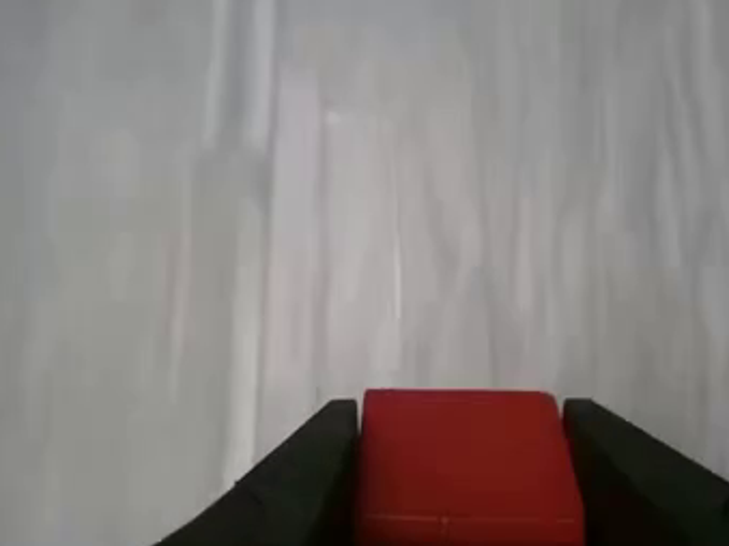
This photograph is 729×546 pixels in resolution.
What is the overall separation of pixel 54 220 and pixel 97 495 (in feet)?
0.193

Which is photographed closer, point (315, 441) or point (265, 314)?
point (315, 441)

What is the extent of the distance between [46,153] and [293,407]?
0.081 m

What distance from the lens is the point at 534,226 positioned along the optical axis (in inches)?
5.37

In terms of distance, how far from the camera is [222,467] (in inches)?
4.92

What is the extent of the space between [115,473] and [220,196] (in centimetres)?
5.9

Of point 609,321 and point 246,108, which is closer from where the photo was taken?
point 609,321

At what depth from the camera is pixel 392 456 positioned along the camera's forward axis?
0.093m

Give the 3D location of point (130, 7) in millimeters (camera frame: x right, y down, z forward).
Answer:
(-55, -62, 167)

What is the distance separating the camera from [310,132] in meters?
0.149

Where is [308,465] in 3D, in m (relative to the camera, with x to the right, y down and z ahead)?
(-0.007, 0.023, 0.081)

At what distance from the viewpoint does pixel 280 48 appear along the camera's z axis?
0.520 ft

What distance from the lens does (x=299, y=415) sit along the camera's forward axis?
127 millimetres

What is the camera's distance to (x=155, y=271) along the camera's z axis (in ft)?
0.463

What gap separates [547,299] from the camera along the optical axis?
0.429 feet

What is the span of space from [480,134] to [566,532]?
0.086m

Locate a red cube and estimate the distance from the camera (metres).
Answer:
(465, 521), 0.084 metres

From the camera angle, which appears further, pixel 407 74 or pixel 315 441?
pixel 407 74
